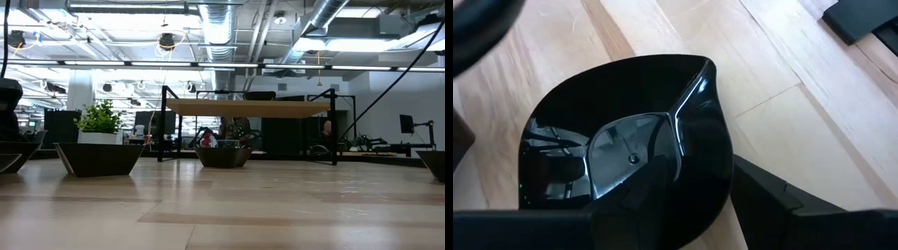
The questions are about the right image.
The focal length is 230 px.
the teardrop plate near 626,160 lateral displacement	0.033 m left.
